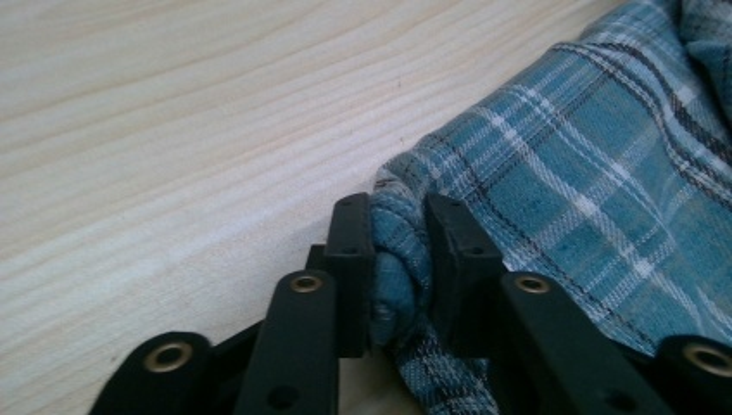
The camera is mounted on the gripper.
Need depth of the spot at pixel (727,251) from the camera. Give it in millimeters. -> approximately 115 millimeters
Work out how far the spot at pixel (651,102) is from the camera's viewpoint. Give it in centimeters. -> approximately 13.9 centimeters
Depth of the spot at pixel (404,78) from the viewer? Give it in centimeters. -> approximately 14.9 centimeters
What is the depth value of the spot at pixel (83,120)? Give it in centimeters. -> approximately 13.0 centimeters
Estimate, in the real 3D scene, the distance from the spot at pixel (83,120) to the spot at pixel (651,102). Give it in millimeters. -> approximately 206 millimeters
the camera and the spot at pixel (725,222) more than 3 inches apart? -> yes
